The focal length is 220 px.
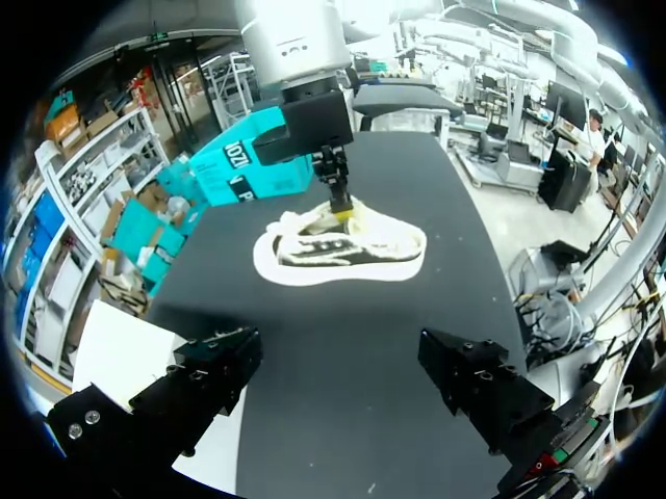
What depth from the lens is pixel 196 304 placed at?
0.334 meters

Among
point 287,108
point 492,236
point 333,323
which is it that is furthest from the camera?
point 492,236

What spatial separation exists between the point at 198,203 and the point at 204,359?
7.009 ft

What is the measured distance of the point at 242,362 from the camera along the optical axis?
8.0 cm

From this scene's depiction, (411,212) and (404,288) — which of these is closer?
(404,288)

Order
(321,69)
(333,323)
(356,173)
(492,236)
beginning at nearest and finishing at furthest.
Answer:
(321,69)
(333,323)
(356,173)
(492,236)

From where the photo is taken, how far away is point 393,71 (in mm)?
2819

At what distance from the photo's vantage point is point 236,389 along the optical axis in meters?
0.070

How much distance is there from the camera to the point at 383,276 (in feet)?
1.027

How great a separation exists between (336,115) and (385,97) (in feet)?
4.896

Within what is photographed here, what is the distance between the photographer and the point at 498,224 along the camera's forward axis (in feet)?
4.198

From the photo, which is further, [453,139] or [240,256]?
[453,139]

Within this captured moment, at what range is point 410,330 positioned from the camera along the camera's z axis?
0.263m

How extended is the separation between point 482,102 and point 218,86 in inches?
174.93

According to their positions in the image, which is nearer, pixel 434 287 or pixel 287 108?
pixel 287 108

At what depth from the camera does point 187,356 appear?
0.199ft

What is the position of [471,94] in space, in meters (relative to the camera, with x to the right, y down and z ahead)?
(2.375, -2.889, 2.576)

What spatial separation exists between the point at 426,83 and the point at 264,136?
117.17 inches

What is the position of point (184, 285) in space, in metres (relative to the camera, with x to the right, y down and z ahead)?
(-0.316, 0.061, 0.368)

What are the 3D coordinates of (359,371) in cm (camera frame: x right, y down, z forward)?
(2.5, 14.0, 23.9)

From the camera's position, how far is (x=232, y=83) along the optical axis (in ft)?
7.978

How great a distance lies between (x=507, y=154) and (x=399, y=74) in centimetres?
280.8

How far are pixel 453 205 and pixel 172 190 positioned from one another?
2.213 m
